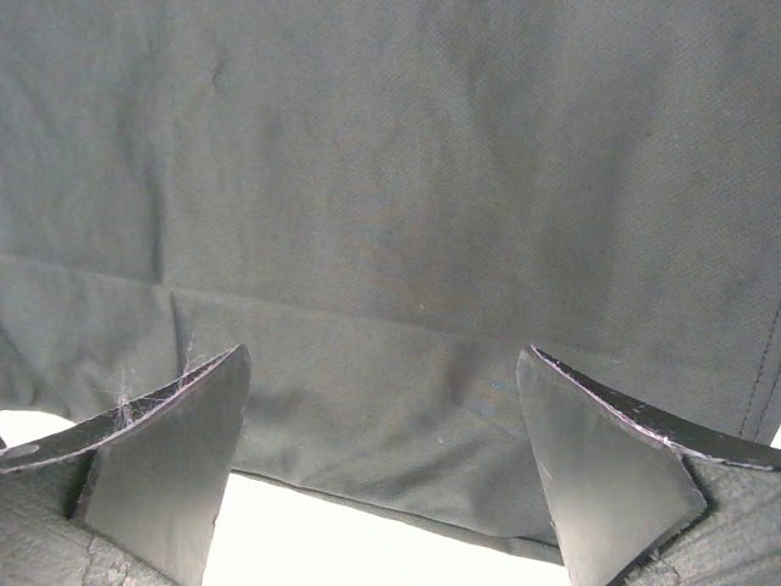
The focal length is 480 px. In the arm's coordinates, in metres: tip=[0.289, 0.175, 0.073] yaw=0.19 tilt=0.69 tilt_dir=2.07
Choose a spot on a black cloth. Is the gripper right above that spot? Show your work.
Black cloth: pixel (386, 194)
Spot straight below the gripper: (418, 311)
Gap right in the picture ≈ -0.013 m
Gap up in the picture ≈ 0.049 m
Picture right, in the arm's axes = (cos(yaw), sin(yaw)) = (cos(0.19), sin(0.19)) = (0.982, 0.189)
Picture up, in the arm's axes = (-sin(yaw), cos(yaw)) = (-0.189, 0.982)
Move = gap right × picture right + gap up × picture up = -0.013 × (0.982, 0.189) + 0.049 × (-0.189, 0.982) = (-0.022, 0.046) m
Goal = tip + move = (0.289, 0.175) + (-0.022, 0.046) = (0.267, 0.221) m
Distance to move = √((-0.022)² + 0.046²) = 0.051 m
Lined up (within 0.02 m)? 0.051 ≥ 0.02, so no
